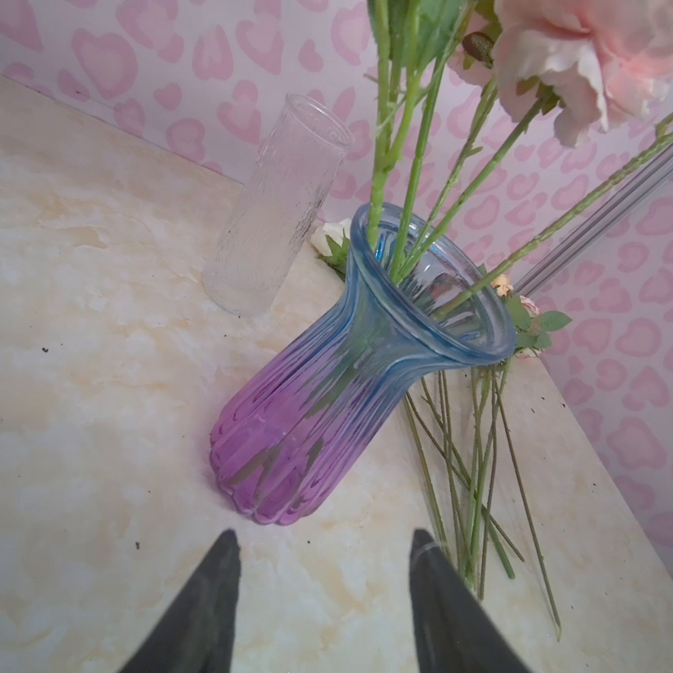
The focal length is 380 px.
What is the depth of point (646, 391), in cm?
69.3
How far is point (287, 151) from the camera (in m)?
0.310
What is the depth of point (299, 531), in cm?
30.8
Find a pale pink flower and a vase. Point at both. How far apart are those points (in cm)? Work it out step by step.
Pale pink flower: pixel (603, 50), depth ≈ 14.3 cm
Vase: pixel (300, 422), depth ≈ 23.0 cm
Difference across the image ≈ 19.2 cm
Depth difference = 23.0 − 14.3 = 8.7 cm
Distance = √(difference across the image² + depth difference²) = √(19.2² + 8.7²) = 21.1 cm
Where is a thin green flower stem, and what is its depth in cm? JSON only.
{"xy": [558, 636], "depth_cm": 38.5}
